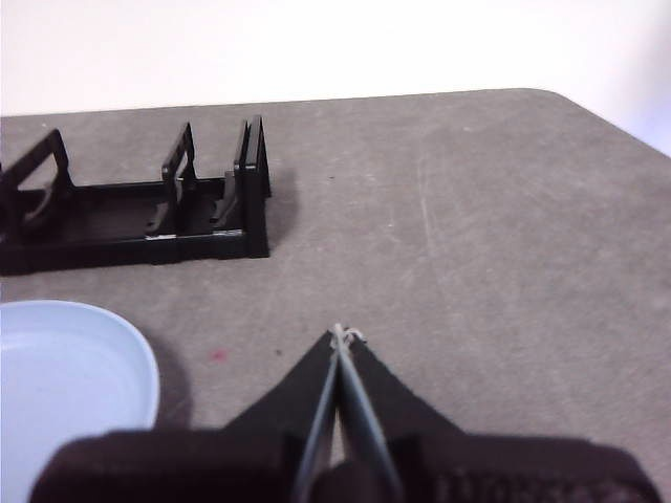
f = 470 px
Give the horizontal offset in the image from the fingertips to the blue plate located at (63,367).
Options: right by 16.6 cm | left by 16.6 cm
left by 16.6 cm
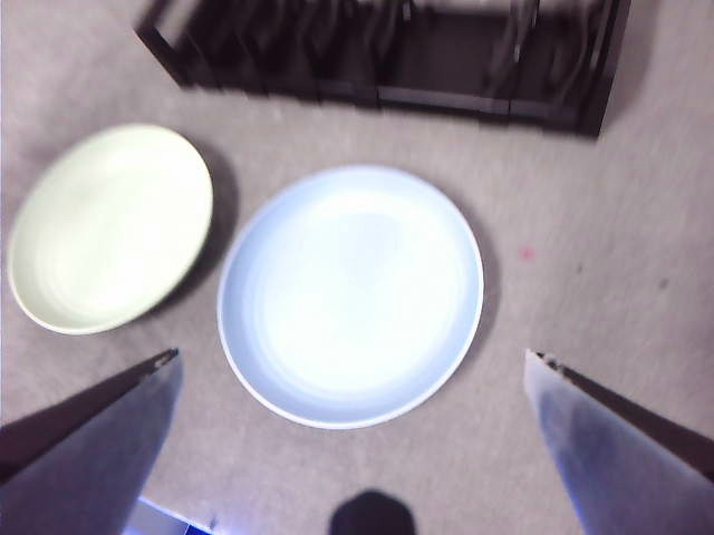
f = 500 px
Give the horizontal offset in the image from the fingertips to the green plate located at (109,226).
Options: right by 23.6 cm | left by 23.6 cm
left by 23.6 cm
